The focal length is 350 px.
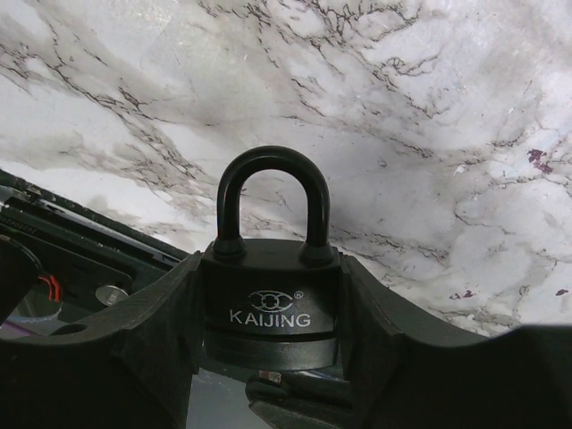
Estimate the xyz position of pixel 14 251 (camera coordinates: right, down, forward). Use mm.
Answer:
(-210, 25, 265)

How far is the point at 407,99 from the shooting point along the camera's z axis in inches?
8.15

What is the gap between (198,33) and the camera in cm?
18.9

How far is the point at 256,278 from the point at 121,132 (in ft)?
0.529

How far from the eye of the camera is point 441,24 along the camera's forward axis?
18.2 centimetres

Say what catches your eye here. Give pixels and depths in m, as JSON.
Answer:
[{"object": "padlock", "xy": [270, 308], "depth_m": 0.125}]

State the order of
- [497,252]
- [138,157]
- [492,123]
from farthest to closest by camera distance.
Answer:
1. [497,252]
2. [138,157]
3. [492,123]

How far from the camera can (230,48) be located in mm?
194

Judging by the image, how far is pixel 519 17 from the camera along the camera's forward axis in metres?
0.179

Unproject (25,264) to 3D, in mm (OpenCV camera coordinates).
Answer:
(-208, 36, 274)

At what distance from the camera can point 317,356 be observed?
0.426ft

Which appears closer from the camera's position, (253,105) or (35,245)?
(253,105)

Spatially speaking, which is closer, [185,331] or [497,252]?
[185,331]

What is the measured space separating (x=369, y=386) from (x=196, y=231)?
21.3 cm

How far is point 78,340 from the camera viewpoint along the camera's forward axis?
58mm

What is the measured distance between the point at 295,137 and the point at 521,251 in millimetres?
203

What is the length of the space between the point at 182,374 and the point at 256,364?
0.032 meters

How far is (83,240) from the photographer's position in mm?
285
